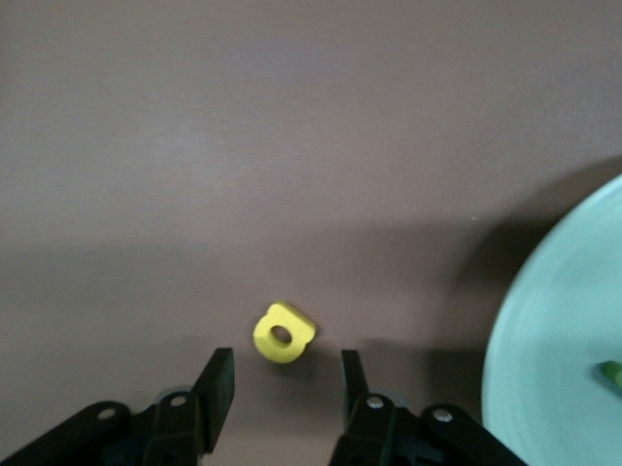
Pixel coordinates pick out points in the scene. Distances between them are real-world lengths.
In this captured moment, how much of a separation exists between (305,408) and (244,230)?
0.092 m

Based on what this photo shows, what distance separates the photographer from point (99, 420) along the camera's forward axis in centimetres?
10.4

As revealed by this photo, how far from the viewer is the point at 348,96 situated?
168 mm

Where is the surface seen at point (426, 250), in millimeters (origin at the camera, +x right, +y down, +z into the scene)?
(50, 7, 169)

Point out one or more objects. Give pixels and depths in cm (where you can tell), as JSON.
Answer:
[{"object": "green plate", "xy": [564, 330], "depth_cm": 15.5}, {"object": "dark green letter", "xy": [610, 374]}]

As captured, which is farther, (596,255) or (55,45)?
(55,45)

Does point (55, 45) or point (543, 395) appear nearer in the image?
point (543, 395)

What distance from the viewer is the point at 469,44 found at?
15.9 cm

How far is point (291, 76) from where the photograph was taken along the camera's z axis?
171 mm

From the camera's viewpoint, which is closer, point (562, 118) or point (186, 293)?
point (562, 118)

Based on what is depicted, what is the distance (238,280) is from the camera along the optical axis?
0.600 ft

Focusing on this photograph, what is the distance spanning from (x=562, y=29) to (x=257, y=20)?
130 millimetres

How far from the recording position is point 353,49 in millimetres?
166

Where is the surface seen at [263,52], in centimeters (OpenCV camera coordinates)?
(-2.3, -8.3, 17.1)

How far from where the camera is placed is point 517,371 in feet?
0.503

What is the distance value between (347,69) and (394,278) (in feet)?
0.315

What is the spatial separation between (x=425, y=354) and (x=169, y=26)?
0.195 metres

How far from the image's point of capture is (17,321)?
0.666 ft
